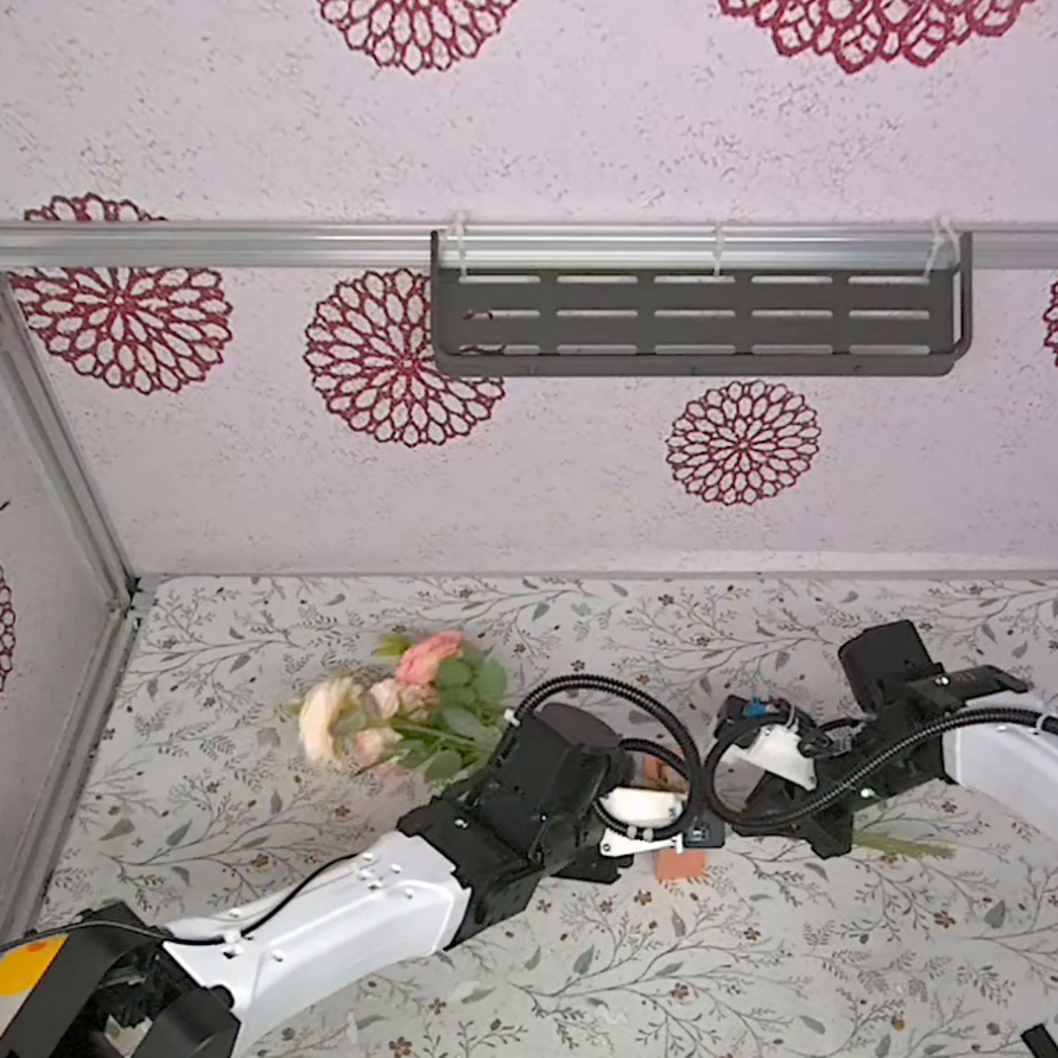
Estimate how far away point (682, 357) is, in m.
0.952
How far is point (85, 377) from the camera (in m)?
1.062
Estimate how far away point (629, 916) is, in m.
0.965
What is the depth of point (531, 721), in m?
0.663
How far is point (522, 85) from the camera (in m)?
0.857
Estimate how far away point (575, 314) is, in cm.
95.0
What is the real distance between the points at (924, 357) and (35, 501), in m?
0.924
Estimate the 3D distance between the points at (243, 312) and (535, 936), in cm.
66.5
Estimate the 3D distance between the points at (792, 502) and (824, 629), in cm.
15.3
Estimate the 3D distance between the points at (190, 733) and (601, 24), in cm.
77.2
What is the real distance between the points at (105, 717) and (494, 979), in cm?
53.2
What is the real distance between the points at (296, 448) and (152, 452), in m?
0.158
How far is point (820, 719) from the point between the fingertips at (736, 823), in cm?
13.7
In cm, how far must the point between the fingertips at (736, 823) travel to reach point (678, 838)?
18.9
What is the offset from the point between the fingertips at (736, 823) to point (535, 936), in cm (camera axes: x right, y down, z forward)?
-17.9, 10.9, 3.4
